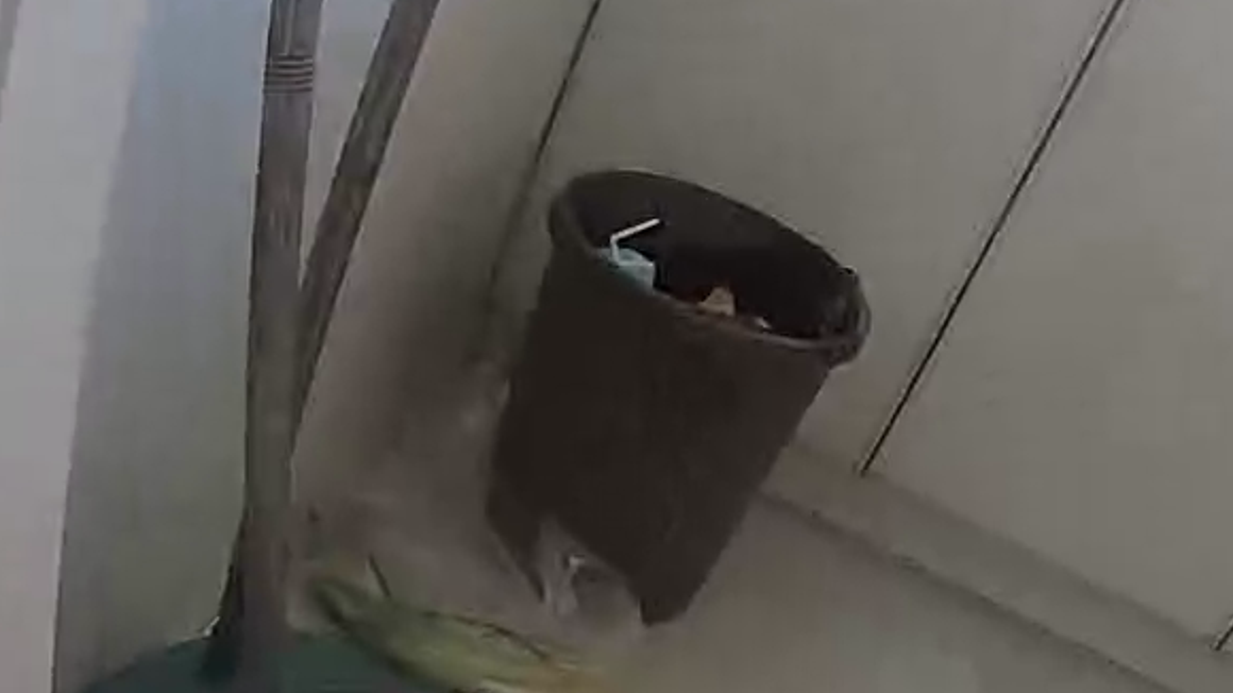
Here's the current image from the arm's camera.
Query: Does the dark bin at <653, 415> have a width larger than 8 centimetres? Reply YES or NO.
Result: YES.
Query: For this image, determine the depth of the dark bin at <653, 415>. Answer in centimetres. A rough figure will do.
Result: Around 95 centimetres.
